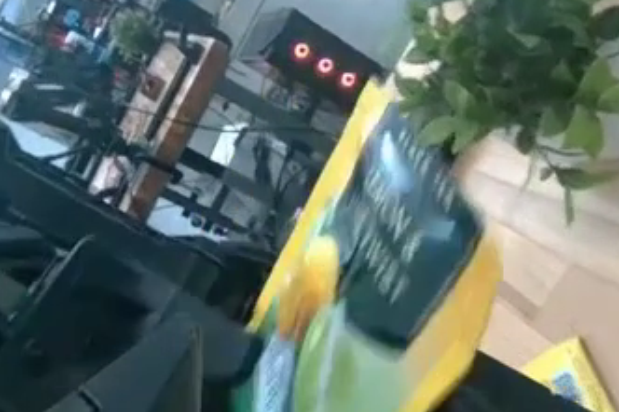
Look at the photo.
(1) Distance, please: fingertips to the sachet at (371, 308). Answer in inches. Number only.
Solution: 0.7
